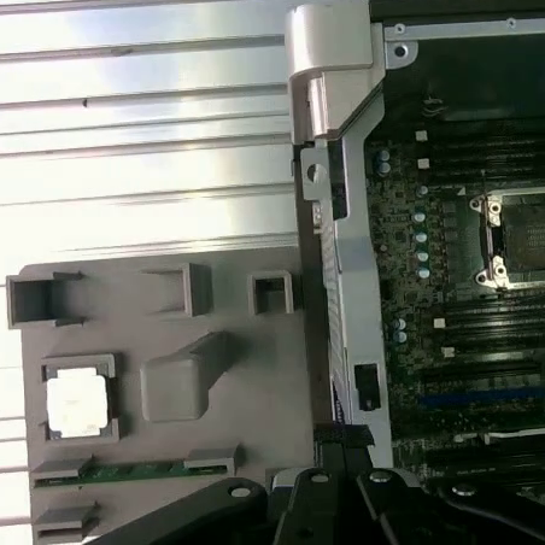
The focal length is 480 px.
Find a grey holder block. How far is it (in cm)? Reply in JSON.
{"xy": [177, 381], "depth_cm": 22.3}
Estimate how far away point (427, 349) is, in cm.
35.4
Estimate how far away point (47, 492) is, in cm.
35.3
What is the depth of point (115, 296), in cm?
36.0
